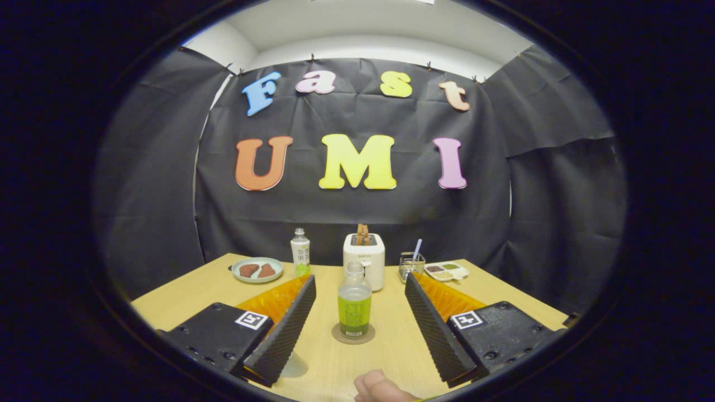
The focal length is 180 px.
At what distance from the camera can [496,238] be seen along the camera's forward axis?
0.810 m

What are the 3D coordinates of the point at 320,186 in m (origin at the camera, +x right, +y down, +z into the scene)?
(-0.182, -0.090, 0.769)

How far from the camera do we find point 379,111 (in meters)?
0.807

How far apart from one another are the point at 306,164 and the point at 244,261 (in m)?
0.550

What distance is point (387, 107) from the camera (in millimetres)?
810

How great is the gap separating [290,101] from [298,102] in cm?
4.8

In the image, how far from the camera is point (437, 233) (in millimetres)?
805

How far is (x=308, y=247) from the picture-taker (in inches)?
21.36

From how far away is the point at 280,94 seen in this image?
2.444 ft

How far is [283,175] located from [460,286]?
87.0 cm

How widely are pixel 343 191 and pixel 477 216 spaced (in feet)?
2.332

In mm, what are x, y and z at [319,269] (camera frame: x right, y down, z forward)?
(-173, 297, 663)

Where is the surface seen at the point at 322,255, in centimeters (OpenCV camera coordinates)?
(-17.8, 26.2, 75.8)

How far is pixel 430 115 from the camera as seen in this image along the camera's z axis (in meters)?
0.819

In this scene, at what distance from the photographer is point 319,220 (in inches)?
29.93

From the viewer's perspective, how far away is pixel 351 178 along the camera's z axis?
0.783m

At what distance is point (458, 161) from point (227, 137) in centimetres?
125.2

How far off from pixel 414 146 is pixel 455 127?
320 mm
